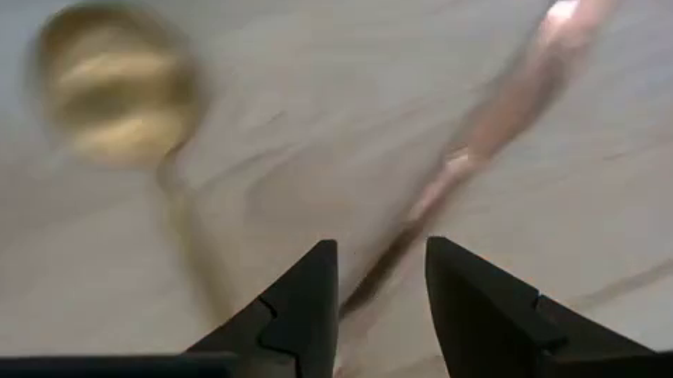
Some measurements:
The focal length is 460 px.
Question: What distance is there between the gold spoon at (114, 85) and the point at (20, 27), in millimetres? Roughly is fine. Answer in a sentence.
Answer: In the real scene, the gold spoon at (114, 85) and the point at (20, 27) are separated by 38 millimeters, point to point.

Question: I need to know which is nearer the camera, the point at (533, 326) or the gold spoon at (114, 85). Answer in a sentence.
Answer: Comparing the point at (533, 326) and the gold spoon at (114, 85), the smaller distance from the camera belongs to the point at (533, 326).

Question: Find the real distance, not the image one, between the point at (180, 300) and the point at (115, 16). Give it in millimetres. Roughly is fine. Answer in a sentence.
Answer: The real-world distance between the point at (180, 300) and the point at (115, 16) is approximately 104 millimeters.

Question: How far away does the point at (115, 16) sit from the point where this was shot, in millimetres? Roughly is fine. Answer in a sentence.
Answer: The point at (115, 16) sits 159 millimeters from the camera.

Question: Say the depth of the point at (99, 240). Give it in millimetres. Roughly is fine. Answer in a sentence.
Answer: From the lens, the point at (99, 240) is about 163 millimeters away.

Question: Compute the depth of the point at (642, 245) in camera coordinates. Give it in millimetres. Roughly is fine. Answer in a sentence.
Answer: The point at (642, 245) sits 177 millimeters from the camera.

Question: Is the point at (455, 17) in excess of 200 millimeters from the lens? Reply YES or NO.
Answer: NO

